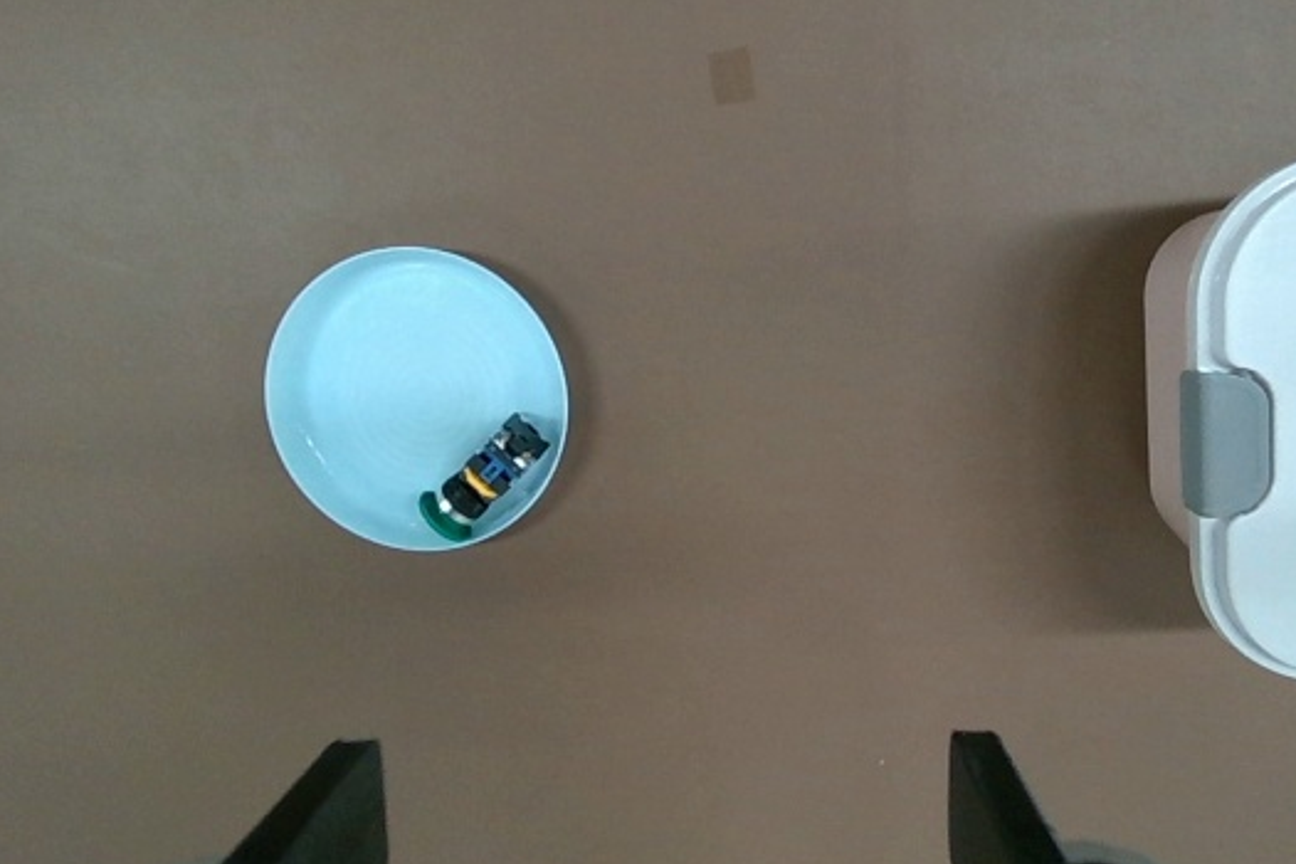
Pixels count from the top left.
width (the blue plate) (centimeters) = 19
the blue plate depth estimate (centimeters) = 59
the blue plate @ (344, 383) / the green-capped switch @ (485, 477) distance (centimeters) = 11
